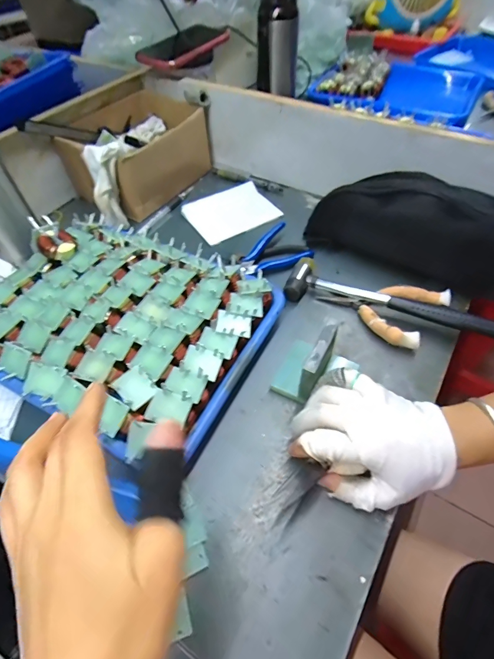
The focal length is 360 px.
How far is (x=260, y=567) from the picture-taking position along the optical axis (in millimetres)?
282

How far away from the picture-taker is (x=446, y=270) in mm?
436

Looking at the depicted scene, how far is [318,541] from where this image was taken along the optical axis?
0.291m

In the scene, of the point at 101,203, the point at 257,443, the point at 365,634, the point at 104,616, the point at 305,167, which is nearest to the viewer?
the point at 104,616

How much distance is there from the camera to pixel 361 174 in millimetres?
536

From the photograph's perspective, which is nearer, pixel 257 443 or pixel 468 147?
pixel 257 443

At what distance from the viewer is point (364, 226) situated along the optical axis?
45.8 cm

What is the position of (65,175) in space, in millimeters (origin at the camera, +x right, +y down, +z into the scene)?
(-295, -251, 591)

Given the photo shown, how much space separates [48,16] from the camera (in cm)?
120.6

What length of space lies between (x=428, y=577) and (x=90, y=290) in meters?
0.557

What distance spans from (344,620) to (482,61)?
4.525 feet

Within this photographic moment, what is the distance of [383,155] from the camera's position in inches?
19.46

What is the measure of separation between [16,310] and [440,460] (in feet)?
1.433

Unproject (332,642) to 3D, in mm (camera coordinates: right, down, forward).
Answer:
(60, 218, 253)

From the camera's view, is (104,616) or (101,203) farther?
(101,203)

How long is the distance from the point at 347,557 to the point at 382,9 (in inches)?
60.07

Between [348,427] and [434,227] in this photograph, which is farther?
[434,227]

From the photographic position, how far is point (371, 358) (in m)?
0.396

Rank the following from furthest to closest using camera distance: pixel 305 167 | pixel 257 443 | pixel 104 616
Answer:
pixel 305 167, pixel 257 443, pixel 104 616

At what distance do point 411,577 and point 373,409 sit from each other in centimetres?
33.5

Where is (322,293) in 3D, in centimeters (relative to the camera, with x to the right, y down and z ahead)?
(9.4, -4.5, 45.4)

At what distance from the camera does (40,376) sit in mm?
348

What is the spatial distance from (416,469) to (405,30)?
1456 mm
